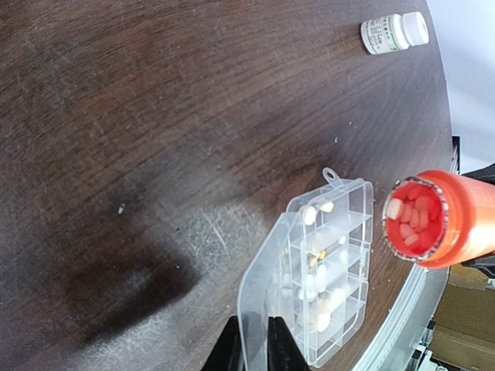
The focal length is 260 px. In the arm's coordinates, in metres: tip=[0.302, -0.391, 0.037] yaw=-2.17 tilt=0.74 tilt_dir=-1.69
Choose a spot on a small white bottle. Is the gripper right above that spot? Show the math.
Small white bottle: pixel (392, 32)
Going straight down, the gripper lands at: (218, 299)
Offset right in the image ≈ 0.124 m
Offset up in the image ≈ 0.164 m
Image right, in the arm's axes = (cos(yaw), sin(yaw)) = (cos(-2.17), sin(-2.17)) = (-0.564, -0.826)
Image up, in the arm's axes = (-sin(yaw), cos(yaw)) = (0.826, -0.564)
Move = offset right × image right + offset up × image up = 0.124 × (-0.564, -0.826) + 0.164 × (0.826, -0.564) = (0.066, -0.195) m
Target = tip + move = (0.302, -0.391) + (0.066, -0.195) = (0.368, -0.586) m
Distance to move = √(0.066² + (-0.195)²) = 0.206 m
Lined up (within 0.02 m)? 0.206 ≥ 0.02, so no
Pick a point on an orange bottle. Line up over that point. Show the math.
Orange bottle: pixel (456, 233)
Going straight down, the gripper lands at: (218, 299)
Offset right in the image ≈ 0.072 m
Offset up in the image ≈ 0.035 m
Image right, in the arm's axes = (cos(yaw), sin(yaw)) = (cos(-2.17), sin(-2.17)) = (-0.564, -0.826)
Image up, in the arm's axes = (-sin(yaw), cos(yaw)) = (0.826, -0.564)
Move = offset right × image right + offset up × image up = 0.072 × (-0.564, -0.826) + 0.035 × (0.826, -0.564) = (-0.012, -0.079) m
Target = tip + move = (0.302, -0.391) + (-0.012, -0.079) = (0.290, -0.470) m
Distance to move = √((-0.012)² + (-0.079)²) = 0.080 m
Lined up already (within 0.02 m)? 0.080 ≥ 0.02, so no
